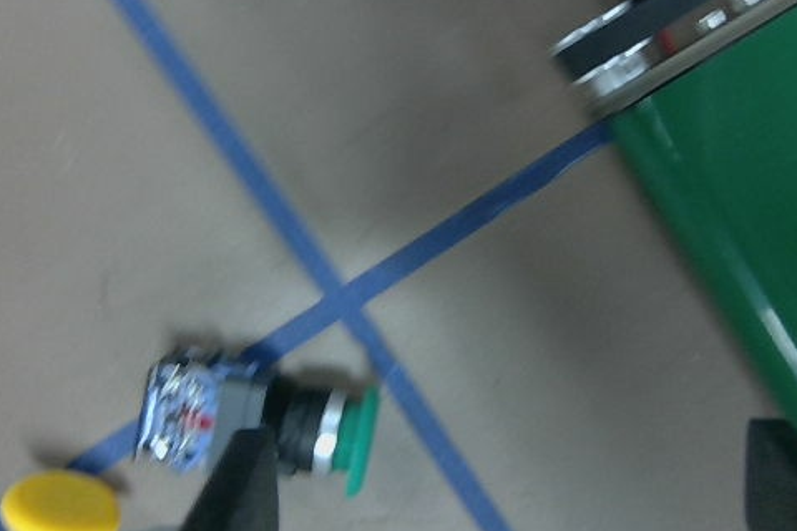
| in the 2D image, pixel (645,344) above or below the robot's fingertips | above |
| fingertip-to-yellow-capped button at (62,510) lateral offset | left: 14 centimeters |
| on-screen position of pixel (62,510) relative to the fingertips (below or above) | below |
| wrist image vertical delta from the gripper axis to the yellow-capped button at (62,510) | down: 7 centimeters |
